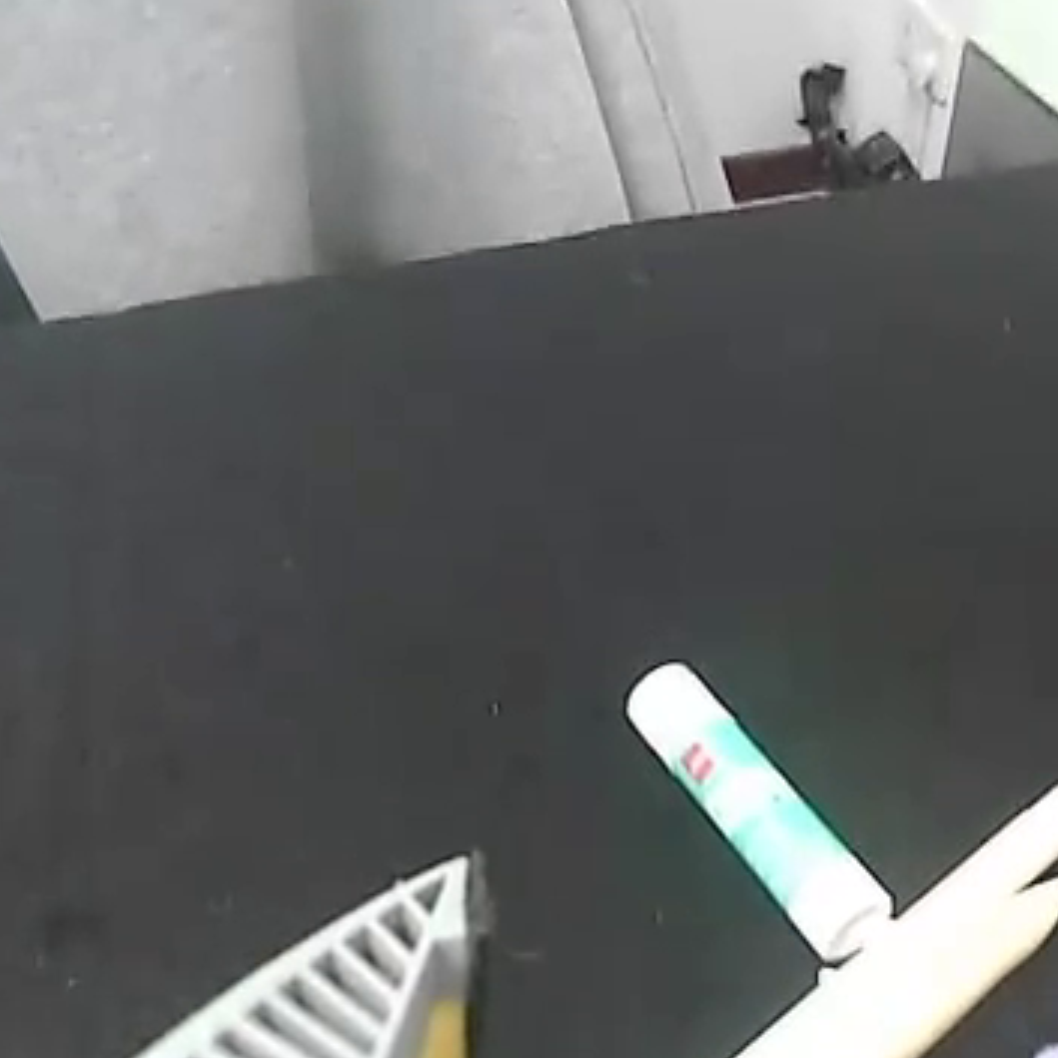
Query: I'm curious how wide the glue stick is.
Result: 0.020 metres
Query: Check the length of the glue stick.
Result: 0.080 metres
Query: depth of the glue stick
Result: 0.321 metres
